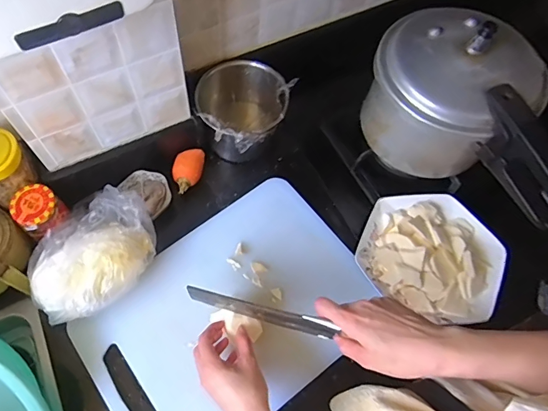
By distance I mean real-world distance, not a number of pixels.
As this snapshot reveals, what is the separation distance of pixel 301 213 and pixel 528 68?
14.62 inches

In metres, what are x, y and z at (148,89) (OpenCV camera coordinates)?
(-0.182, -0.167, 0.595)

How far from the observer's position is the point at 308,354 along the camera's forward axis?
0.630 meters

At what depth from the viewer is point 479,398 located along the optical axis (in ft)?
1.548

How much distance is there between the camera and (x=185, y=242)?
68.9cm

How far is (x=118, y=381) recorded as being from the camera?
610mm

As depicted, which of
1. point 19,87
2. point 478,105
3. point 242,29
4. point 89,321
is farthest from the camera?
point 242,29

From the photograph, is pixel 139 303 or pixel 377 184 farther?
pixel 377 184

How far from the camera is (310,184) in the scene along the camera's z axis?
76.7 centimetres

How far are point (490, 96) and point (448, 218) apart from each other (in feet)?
0.758

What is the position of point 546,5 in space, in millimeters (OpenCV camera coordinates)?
(449, -335, 774)

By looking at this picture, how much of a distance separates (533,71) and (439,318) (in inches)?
14.28

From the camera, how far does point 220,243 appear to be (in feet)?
2.275

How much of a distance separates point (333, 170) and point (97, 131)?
0.428 m

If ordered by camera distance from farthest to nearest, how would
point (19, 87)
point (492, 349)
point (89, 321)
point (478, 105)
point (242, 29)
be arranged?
point (242, 29)
point (89, 321)
point (478, 105)
point (19, 87)
point (492, 349)

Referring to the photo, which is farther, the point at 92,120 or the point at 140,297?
the point at 140,297

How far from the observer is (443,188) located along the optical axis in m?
0.746

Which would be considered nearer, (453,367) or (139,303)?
(453,367)

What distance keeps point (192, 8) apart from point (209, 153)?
0.255 metres

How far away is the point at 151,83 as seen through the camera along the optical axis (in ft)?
1.929

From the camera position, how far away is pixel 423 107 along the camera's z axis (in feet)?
1.897

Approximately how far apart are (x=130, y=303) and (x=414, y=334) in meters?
0.414

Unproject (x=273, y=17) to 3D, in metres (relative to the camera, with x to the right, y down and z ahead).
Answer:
(-0.004, -0.319, 0.728)
